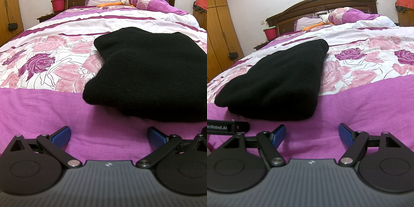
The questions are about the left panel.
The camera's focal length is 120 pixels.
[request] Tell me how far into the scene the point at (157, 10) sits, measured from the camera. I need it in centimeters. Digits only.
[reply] 74.0
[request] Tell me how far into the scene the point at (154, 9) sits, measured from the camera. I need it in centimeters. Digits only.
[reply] 75.4
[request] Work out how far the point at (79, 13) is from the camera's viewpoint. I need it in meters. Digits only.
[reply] 0.931
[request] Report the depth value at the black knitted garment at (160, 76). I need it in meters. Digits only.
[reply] 0.117
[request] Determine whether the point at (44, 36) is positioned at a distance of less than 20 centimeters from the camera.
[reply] No.
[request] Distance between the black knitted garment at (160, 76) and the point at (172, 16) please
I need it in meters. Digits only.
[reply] 0.835
